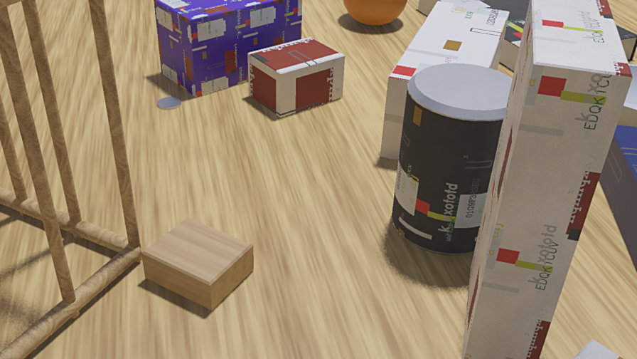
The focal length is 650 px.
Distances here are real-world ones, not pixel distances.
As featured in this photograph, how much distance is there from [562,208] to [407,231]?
165mm

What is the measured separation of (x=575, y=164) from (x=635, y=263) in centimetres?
20.4

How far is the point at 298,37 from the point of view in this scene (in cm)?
66.5

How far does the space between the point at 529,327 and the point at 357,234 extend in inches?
6.12

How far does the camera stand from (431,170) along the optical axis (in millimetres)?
405

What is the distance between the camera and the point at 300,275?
41.8 centimetres

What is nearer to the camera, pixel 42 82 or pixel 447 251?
pixel 42 82

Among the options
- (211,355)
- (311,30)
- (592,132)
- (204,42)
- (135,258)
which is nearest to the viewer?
(592,132)

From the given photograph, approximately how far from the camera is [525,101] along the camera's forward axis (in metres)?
0.262

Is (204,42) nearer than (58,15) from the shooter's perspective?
Yes

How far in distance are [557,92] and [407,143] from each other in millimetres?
164

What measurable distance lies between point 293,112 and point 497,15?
0.707 ft

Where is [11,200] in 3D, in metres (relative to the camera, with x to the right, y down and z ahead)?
(-0.214, 0.015, 0.455)

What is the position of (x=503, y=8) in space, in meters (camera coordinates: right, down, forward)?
(0.219, -0.202, 0.770)

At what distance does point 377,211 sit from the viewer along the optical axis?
1.567ft

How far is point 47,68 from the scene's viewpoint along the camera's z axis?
37.4 cm

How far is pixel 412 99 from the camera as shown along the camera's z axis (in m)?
0.399

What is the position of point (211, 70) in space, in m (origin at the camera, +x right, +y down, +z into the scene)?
(-0.100, -0.102, 0.612)

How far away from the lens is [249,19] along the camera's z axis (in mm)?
614

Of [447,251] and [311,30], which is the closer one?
[447,251]

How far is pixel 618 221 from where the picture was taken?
47.1 cm

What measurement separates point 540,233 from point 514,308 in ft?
0.157

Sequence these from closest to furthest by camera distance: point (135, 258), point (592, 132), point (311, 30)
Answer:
point (592, 132)
point (135, 258)
point (311, 30)
